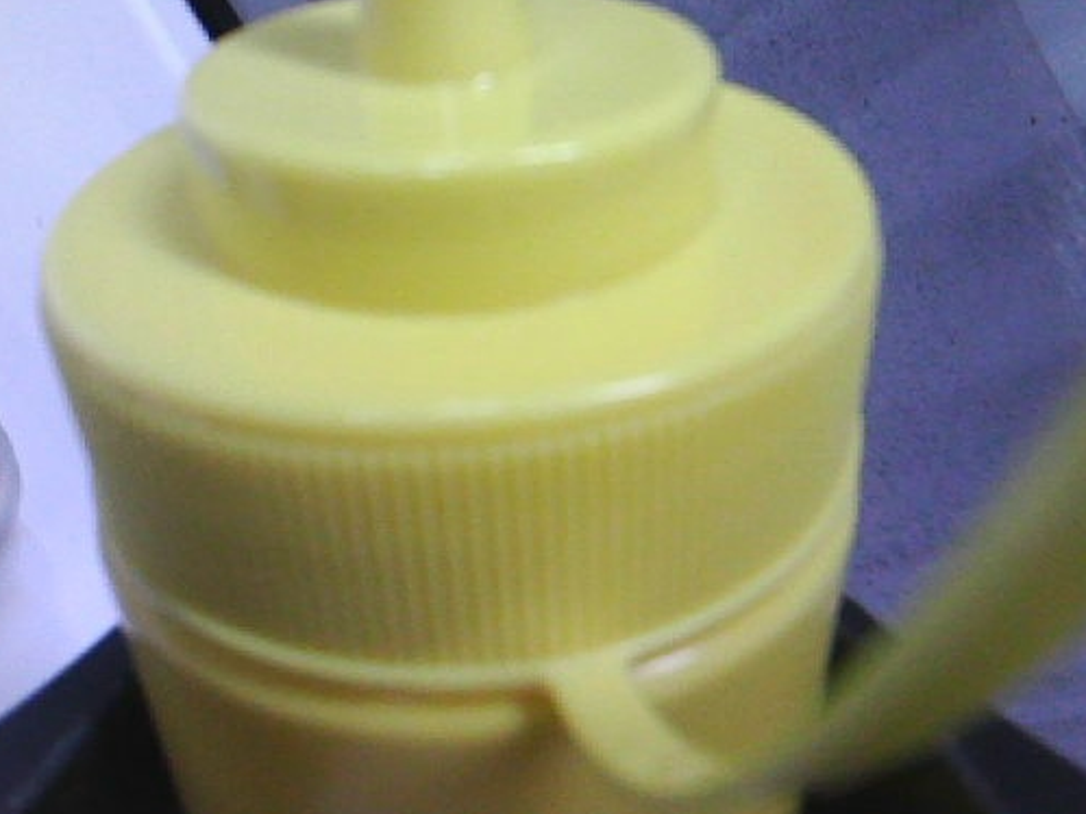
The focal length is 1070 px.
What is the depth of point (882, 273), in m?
0.487
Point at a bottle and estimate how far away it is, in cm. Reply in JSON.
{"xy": [462, 340], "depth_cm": 6.7}
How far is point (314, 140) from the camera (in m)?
0.068
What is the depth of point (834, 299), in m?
0.069
